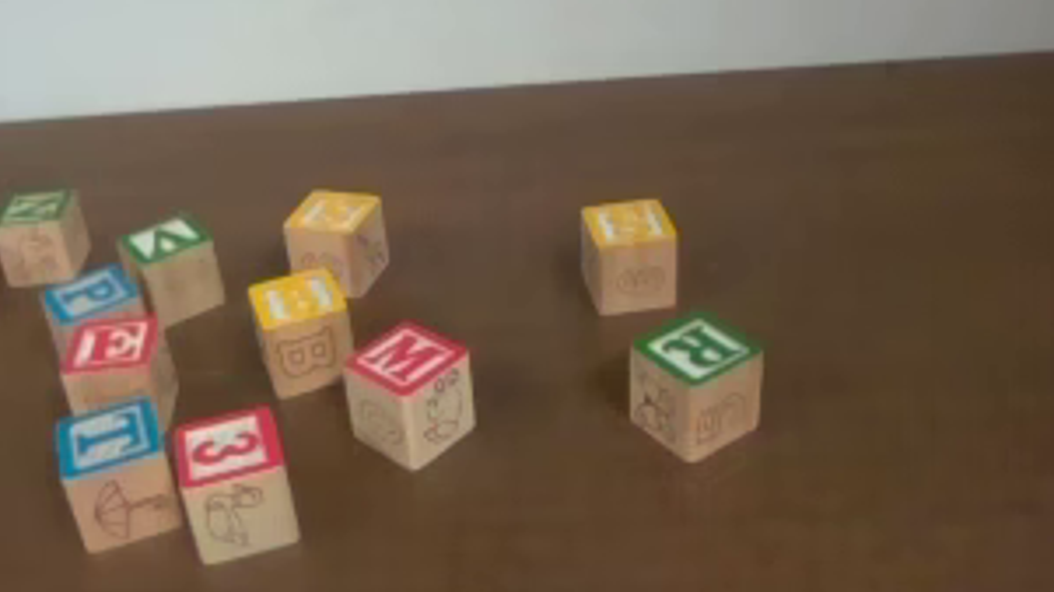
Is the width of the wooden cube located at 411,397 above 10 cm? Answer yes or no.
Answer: no
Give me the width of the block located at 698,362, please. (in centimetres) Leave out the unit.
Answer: 3.8
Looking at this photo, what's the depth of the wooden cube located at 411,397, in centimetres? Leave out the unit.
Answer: 35.1
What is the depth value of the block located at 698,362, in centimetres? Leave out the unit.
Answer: 34.7
